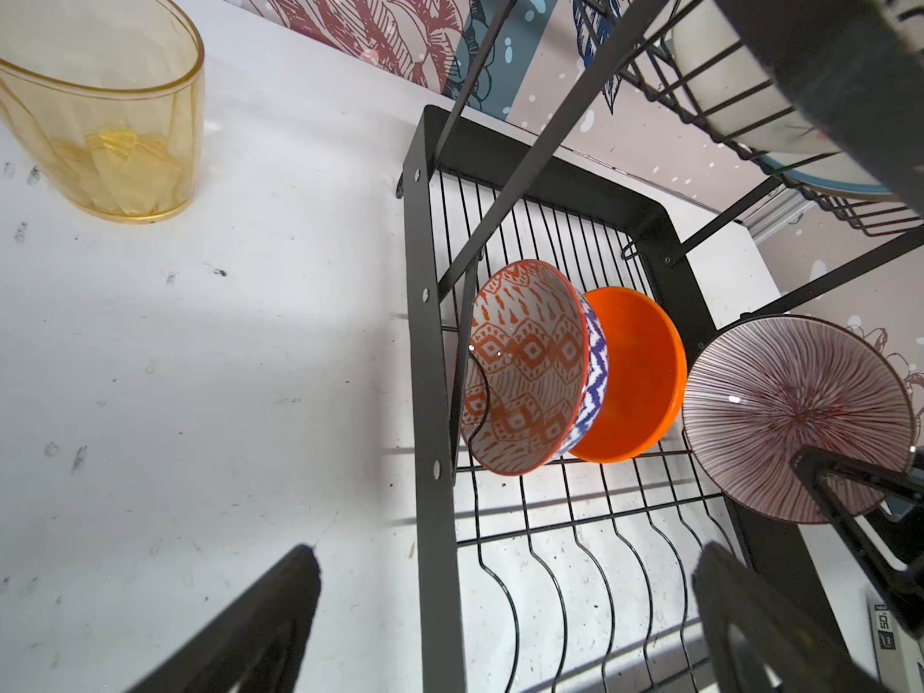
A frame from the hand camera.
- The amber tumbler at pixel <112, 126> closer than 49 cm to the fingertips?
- yes
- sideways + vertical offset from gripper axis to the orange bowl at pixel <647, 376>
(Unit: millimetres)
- In the gripper's own frame, pointing the fingers straight at the orange bowl at pixel <647, 376> calls for a shift of 96 mm to the right and 48 mm down.
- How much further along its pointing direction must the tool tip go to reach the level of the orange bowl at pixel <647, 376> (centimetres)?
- 15.5 cm forward.
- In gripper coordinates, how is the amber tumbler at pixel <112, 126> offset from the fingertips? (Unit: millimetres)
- Measured from the fingertips in the gripper's own frame, the amber tumbler at pixel <112, 126> lies 167 mm to the left, 89 mm up and 129 mm forward.
